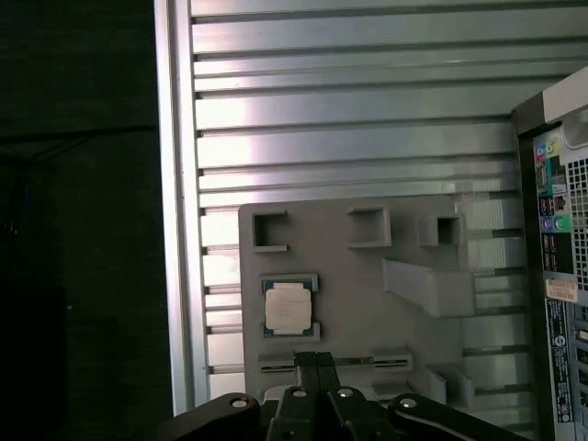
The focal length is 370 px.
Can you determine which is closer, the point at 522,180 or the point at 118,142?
the point at 522,180

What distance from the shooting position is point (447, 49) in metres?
0.379

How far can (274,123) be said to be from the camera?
0.374 meters

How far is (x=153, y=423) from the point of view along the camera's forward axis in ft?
3.893

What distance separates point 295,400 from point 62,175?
4.488ft

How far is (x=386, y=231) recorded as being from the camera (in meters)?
0.326

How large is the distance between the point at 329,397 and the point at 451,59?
0.382m

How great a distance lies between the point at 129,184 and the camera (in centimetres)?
121.2

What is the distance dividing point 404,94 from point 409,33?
65 millimetres

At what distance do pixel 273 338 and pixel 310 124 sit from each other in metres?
0.216

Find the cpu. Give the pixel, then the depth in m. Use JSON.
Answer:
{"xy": [287, 308], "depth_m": 0.346}

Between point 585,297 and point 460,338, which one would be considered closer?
point 585,297

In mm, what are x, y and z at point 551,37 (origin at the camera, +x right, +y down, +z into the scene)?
(273, -197, 380)

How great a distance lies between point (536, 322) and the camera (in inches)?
13.92

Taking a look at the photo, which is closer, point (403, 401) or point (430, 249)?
point (403, 401)

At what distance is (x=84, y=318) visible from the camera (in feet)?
3.907

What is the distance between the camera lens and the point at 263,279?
1.148ft

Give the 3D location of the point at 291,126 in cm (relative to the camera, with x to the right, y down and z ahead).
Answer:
(-0.1, -10.1, 37.5)
